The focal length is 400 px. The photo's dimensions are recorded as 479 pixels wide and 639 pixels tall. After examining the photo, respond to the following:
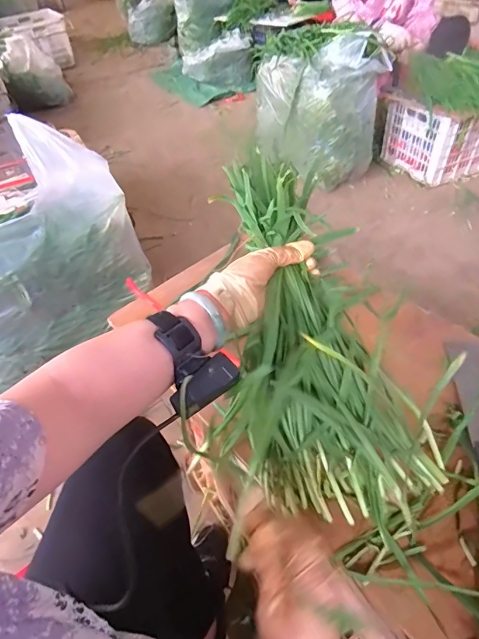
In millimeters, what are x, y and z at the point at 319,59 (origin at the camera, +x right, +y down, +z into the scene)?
(290, -939, 1440)

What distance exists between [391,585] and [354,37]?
1.583 meters

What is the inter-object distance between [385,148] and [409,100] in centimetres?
26.8

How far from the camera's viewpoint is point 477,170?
1730mm

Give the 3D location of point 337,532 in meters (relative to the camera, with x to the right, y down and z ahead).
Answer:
(0.111, 0.243, 0.454)

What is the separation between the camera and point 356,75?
1427 mm

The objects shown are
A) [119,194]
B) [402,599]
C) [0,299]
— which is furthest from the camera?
[119,194]

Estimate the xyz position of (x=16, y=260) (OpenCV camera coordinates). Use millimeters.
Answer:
(-408, -108, 729)

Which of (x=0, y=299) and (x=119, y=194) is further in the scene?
(x=119, y=194)

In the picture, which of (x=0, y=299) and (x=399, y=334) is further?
(x=0, y=299)

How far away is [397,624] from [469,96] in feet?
5.441

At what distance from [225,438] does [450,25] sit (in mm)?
2302

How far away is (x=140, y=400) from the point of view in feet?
1.181

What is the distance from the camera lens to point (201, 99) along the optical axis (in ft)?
8.220

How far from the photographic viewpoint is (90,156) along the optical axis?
817mm

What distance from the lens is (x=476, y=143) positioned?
1619mm

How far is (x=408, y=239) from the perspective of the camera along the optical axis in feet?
4.836

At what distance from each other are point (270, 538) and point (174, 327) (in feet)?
0.649

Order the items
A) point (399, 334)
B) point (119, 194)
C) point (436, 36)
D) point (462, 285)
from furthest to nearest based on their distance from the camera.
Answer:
point (436, 36) > point (462, 285) > point (119, 194) > point (399, 334)

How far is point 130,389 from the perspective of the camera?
348 mm

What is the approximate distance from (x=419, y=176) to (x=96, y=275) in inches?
57.58

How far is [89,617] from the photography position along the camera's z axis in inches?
11.46

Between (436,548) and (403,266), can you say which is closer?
(436,548)
